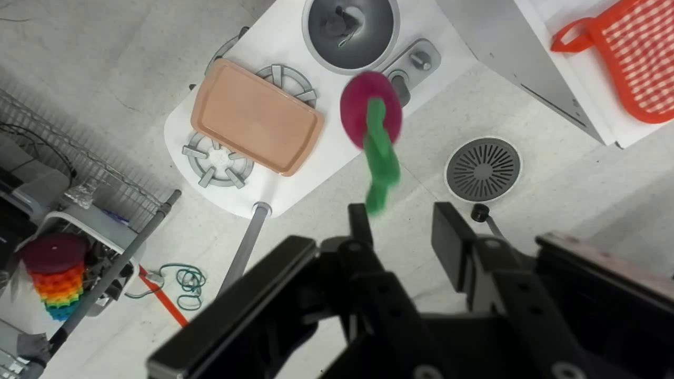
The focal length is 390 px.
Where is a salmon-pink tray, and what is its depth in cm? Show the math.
Location: (257, 116)
Endpoints: (199, 88), (311, 151)
Size in the image = sqrt((311 - 199)^2 + (151 - 88)^2) = 129 px
Real size: about 22.7 cm
Depth = focal length * real size / size in the image = 390 * 22.7 / 129 = 68.6 cm
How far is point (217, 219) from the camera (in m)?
1.378
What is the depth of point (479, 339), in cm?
8.5
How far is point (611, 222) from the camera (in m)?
1.253
